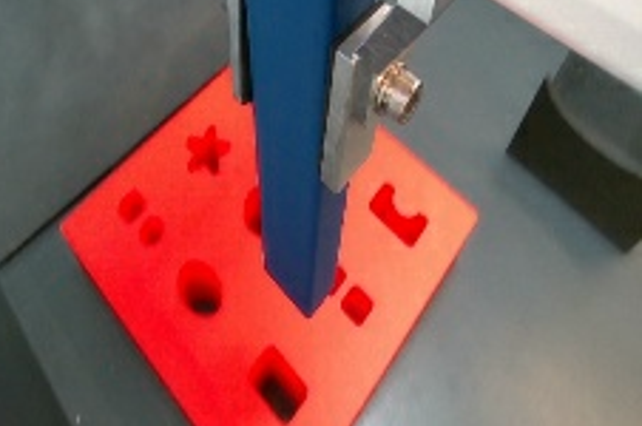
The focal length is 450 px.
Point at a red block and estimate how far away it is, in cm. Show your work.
Position in the image: (171, 239)
Opposite edges: (129, 159), (380, 378)
Span in the image = √((380 - 129)² + (378 - 159)²) = 333 px
Physical span ≈ 22.8 cm
Distance = focal length · physical span / span in the image = 450 · 22.8 / 333 = 30.8 cm
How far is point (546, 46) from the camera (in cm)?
49.0
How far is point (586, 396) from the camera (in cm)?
33.3
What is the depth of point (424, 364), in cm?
34.3
